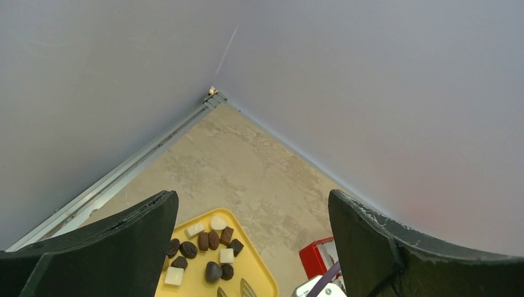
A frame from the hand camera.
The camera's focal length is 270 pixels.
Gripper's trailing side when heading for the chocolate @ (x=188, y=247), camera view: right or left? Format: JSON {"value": "right"}
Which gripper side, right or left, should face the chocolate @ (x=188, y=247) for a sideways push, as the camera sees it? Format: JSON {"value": "left"}
